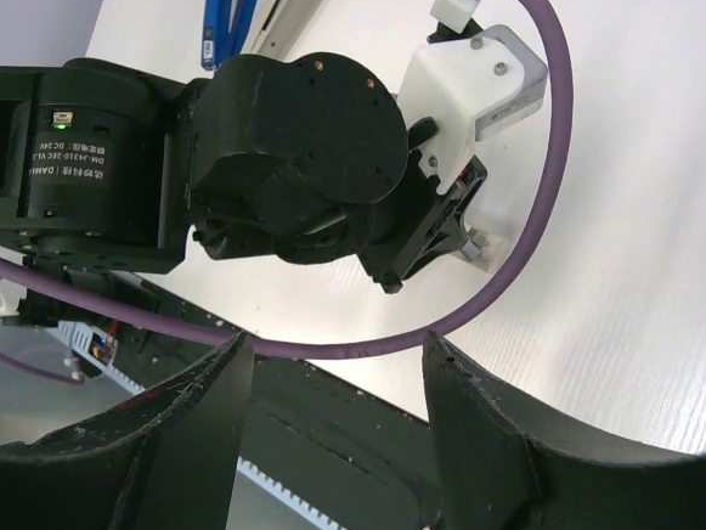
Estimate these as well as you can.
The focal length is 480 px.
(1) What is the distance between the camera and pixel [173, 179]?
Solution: Approximately 207 millimeters.
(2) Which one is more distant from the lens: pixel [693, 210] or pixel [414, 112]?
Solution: Pixel [693, 210].
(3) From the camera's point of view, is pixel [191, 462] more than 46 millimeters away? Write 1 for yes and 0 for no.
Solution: 1
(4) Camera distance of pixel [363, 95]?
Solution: Approximately 170 millimeters.
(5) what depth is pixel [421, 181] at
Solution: Approximately 253 millimeters.
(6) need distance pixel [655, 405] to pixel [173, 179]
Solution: Approximately 333 millimeters.
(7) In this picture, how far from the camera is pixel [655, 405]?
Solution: Approximately 319 millimeters.
